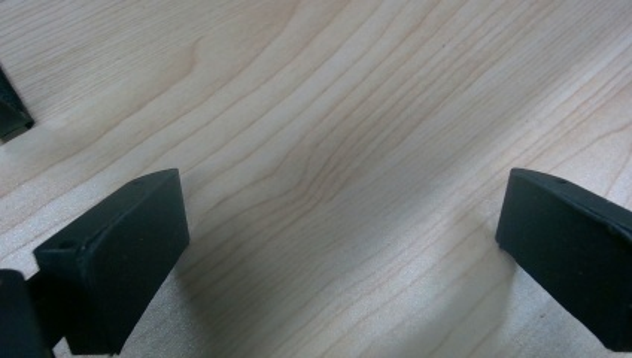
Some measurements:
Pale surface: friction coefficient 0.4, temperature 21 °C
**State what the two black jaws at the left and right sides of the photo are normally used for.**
They are normally used for gripping and holding objects.

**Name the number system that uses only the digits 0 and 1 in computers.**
Binary

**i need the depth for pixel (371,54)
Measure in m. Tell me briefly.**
The camera sees pixel (371,54) at a depth of 0.166 m.

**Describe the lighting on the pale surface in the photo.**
The light is soft and uneven, with a brighter sheen in places and faint shadows near the black parts.

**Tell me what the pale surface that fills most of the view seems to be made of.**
It seems to be made of light wood or a wood-look laminate.

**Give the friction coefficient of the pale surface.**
0.4

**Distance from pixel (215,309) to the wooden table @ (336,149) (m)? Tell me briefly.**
The segment joining the wooden table @ (336,149) and pixel (215,309) has a length of 0.079 m.

